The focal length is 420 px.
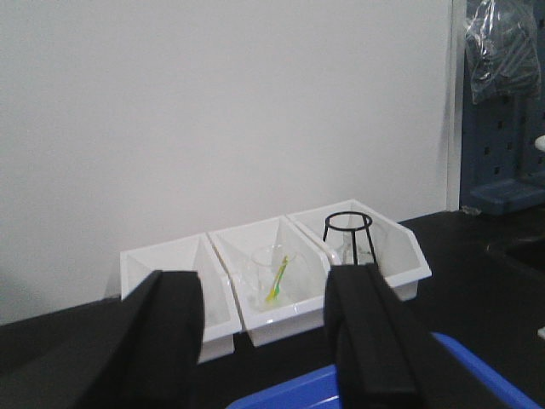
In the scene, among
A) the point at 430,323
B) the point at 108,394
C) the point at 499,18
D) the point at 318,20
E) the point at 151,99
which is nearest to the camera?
the point at 108,394

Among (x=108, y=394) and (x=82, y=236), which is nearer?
(x=108, y=394)

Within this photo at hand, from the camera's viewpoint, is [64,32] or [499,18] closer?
[64,32]

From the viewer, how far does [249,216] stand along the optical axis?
0.869 meters

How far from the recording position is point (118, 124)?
29.09 inches

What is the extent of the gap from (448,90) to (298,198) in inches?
16.45

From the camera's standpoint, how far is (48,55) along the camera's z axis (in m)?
0.677

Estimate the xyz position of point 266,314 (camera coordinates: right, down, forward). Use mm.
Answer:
(4, 186, 604)

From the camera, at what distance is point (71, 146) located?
0.724 m

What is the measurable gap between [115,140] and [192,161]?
0.141 meters

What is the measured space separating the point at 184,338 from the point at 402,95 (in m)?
0.906

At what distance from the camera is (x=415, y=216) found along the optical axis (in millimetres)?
1012

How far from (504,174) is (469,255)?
314 mm

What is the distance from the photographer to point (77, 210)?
756 millimetres

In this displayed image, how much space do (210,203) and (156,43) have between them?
1.016ft

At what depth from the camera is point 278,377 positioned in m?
0.573

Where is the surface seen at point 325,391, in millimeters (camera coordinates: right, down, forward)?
(78, 256, 525)

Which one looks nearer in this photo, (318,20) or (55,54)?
(55,54)

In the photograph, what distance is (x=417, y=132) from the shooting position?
3.110ft

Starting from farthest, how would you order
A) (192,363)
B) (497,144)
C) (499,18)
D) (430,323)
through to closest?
(497,144) > (499,18) > (430,323) > (192,363)

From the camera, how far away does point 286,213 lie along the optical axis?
35.27 inches

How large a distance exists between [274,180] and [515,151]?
60.6 cm

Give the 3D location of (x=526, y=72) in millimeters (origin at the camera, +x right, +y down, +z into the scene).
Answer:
(553, -238, 885)
